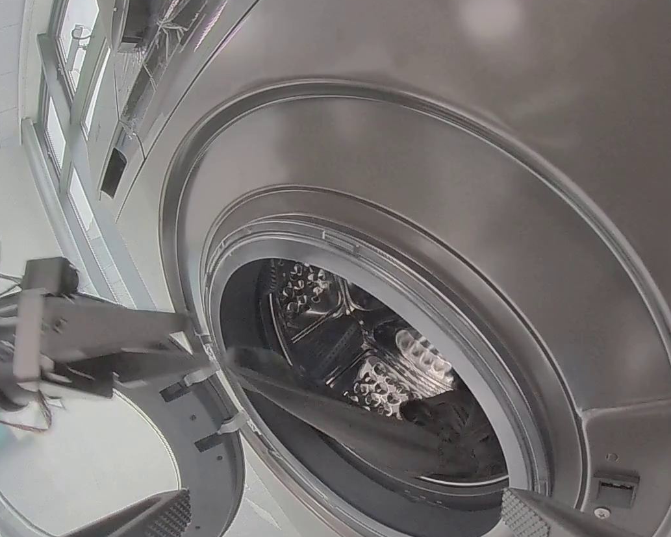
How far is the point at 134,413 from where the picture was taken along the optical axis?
0.338 meters

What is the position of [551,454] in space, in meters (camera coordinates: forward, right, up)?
(0.125, 0.103, -0.085)

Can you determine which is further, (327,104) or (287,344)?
(287,344)

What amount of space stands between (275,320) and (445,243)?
28.7cm

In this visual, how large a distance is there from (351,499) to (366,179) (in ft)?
1.116

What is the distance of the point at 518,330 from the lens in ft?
0.398

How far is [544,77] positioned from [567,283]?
0.212 feet

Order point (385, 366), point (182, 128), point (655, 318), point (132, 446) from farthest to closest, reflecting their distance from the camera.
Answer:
point (385, 366)
point (132, 446)
point (182, 128)
point (655, 318)

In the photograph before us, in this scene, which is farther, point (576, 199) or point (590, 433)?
point (590, 433)

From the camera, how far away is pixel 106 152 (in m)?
0.301

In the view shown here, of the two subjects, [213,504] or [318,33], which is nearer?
[318,33]

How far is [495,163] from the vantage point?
0.101m

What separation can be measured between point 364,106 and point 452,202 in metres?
0.048

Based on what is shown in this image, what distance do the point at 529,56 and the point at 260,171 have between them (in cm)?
14.1

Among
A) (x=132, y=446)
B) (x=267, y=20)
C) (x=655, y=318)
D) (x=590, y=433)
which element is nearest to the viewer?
(x=655, y=318)

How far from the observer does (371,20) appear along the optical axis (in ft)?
0.341

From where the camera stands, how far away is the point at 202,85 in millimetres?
174

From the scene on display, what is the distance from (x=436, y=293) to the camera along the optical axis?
0.461 feet

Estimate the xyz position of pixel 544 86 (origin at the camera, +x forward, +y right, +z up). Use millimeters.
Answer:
(80, 57, 53)

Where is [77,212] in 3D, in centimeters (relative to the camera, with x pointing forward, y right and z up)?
(295.1, -259.6, 64.7)

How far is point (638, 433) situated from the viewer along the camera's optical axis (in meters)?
0.091

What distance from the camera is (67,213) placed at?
293.5cm

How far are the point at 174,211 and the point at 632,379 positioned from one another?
1.037ft
